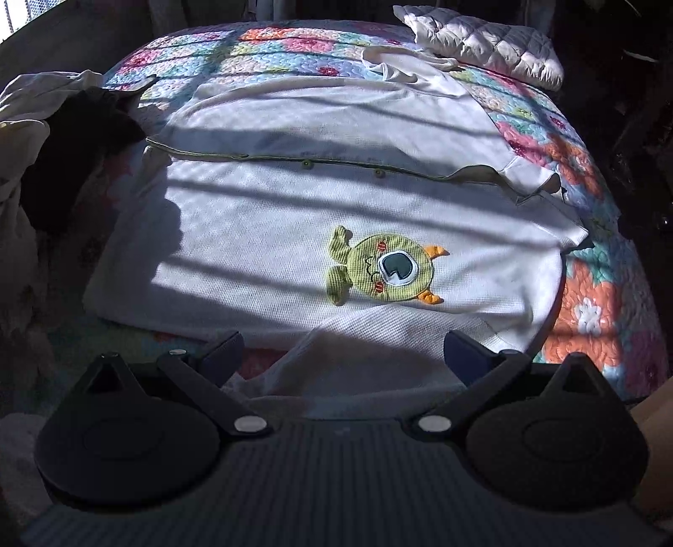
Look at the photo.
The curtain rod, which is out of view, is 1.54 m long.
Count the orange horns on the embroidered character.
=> Two.
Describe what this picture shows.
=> A white garment with a green cartoon character on it lies spread over a colourful floral cover in striped sunlight, with a dark gripper in the foreground.
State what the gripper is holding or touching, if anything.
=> The gripper's jaws are apart and nothing is held between them, though it's unclear whether they touch the white fabric.
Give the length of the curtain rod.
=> The curtain rod is 1.54 m long.
Depth to the spot at pixel <486, 299>, please. I need it in mm. Digits only.
=> 354
Not the pixel distance, the real one: how far is the spot at pixel <486, 299> from the white waffle-knit garment at pixel <269, 235>? I need it in mm. Digits only.
=> 283
Checking: how far is the spot at pixel <254, 206> from the spot at pixel <345, 51>? I need it in mm. Digits only.
=> 569
